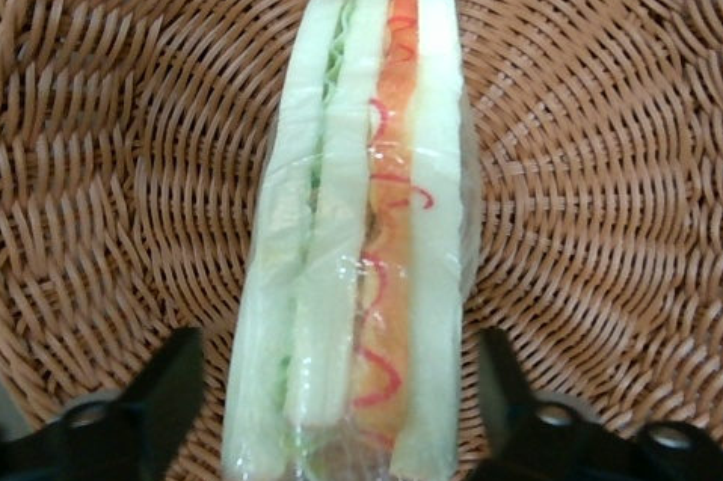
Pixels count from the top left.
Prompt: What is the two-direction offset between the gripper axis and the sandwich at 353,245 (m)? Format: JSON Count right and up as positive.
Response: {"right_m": 0.004, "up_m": 0.038}

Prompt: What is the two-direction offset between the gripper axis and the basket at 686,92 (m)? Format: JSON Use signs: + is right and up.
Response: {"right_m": 0.120, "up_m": 0.068}

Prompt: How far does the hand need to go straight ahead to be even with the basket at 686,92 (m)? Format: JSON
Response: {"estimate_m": 0.058}

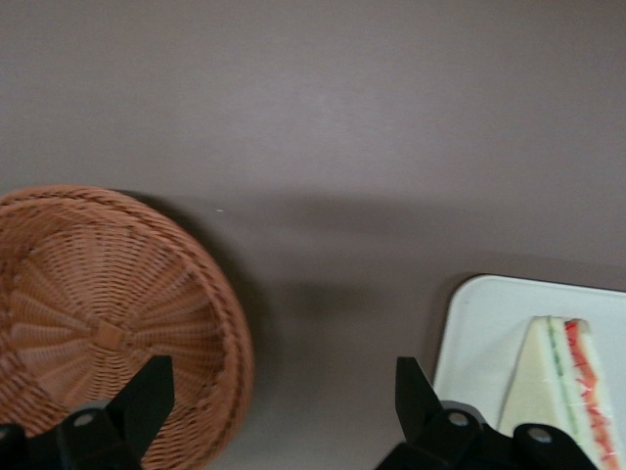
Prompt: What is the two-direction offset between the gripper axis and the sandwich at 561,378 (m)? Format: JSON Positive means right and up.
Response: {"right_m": 0.224, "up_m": -0.091}

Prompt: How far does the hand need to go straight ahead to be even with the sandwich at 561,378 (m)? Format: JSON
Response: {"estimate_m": 0.145}

